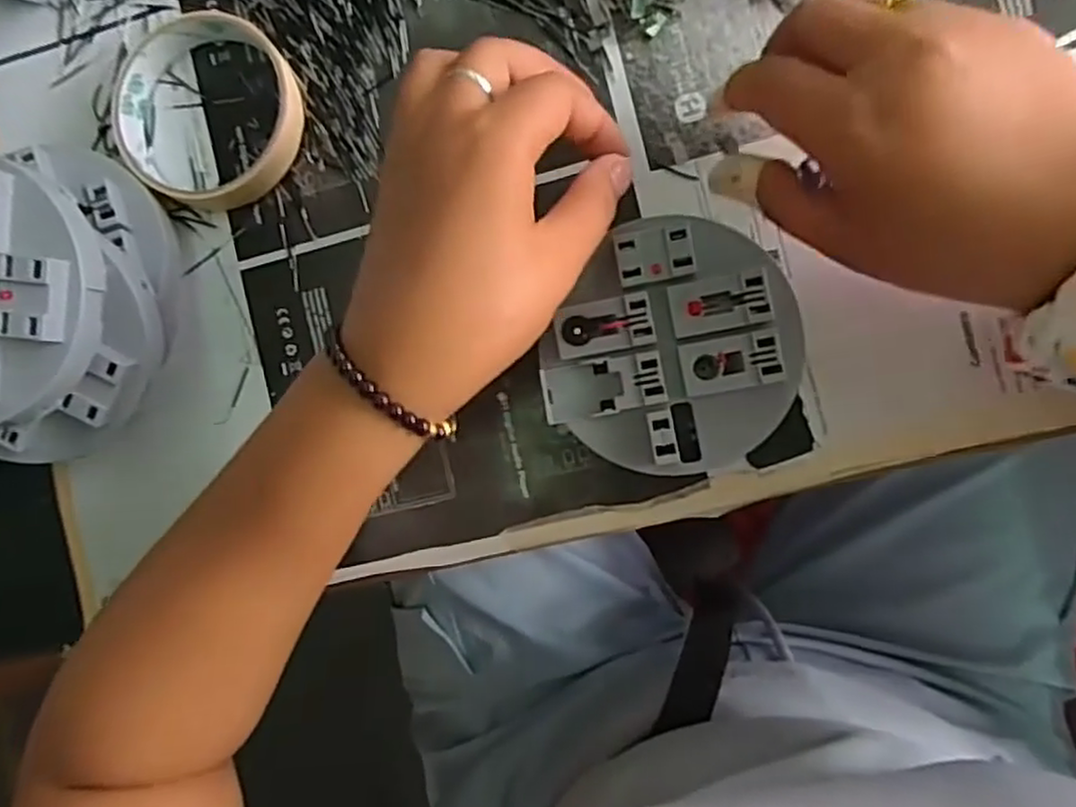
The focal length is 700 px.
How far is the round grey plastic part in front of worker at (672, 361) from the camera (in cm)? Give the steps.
Endpoints: (538, 348), (805, 348)
True size: about 10.9 cm
Size in the image = 805 - 538 = 267 px
Distance = focal length * true size / size in the image = 700 * 10.9 / 267 = 28.6 cm
